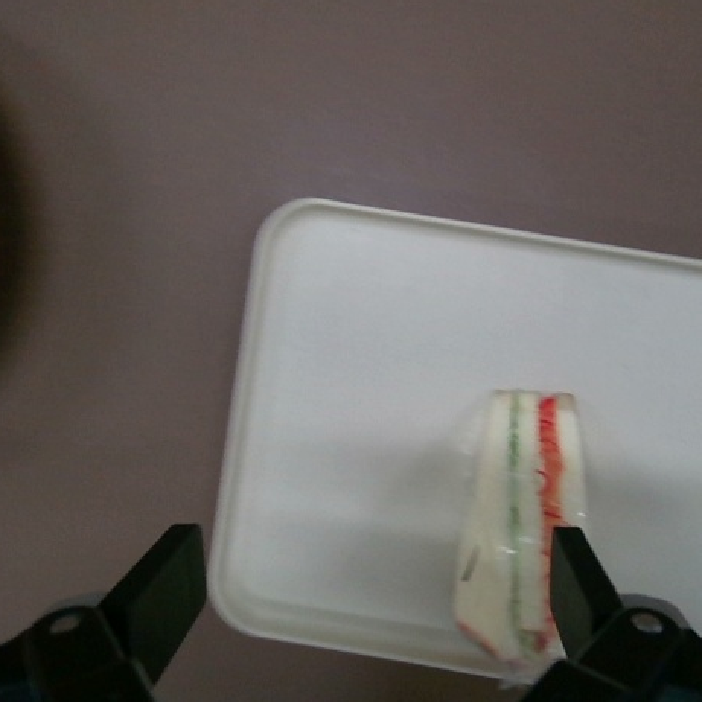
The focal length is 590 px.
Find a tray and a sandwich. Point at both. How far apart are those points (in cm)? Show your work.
Tray: pixel (392, 369), depth: about 35.6 cm
Sandwich: pixel (521, 542), depth: about 35.7 cm
Gap across the image: about 13.1 cm
Depth gap = 35.7 - 35.6 = 0.1 cm
Distance = sqrt(gap across the image^2 + depth gap^2) = sqrt(13.1^2 + 0.1^2) = 13.1 cm
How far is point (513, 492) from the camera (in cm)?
35.6
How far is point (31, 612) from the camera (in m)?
0.37
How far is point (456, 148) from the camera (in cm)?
35.2
